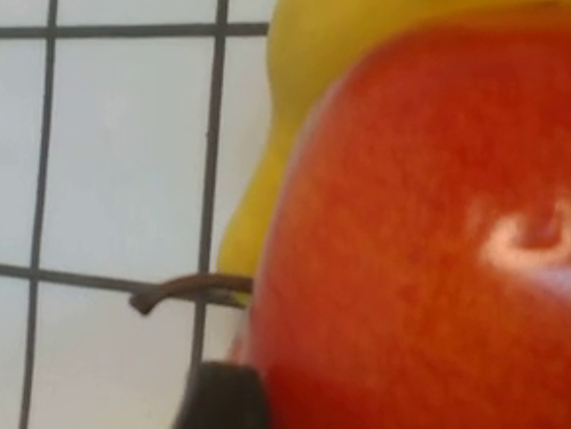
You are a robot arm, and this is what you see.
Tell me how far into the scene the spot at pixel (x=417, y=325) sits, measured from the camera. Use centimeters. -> The spot at pixel (x=417, y=325) sits about 9.8 centimeters away.
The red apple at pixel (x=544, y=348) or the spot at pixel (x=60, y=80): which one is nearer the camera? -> Looks like the red apple at pixel (x=544, y=348).
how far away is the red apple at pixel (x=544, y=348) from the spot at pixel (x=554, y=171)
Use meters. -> Around 0.015 meters, point to point.
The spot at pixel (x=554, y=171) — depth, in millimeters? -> Estimated at 99 millimeters.
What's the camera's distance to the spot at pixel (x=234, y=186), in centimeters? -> Roughly 20.7 centimeters.
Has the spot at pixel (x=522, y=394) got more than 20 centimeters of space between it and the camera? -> no
